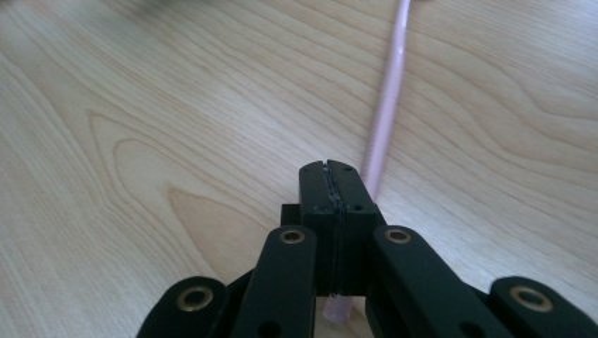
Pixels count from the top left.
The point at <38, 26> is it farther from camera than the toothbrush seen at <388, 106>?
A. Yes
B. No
A. Yes
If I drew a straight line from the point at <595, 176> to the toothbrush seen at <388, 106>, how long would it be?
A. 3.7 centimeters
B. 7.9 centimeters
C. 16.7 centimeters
B. 7.9 centimeters
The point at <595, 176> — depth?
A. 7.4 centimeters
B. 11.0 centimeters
B. 11.0 centimeters
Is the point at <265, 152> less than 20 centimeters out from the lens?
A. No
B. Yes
B. Yes
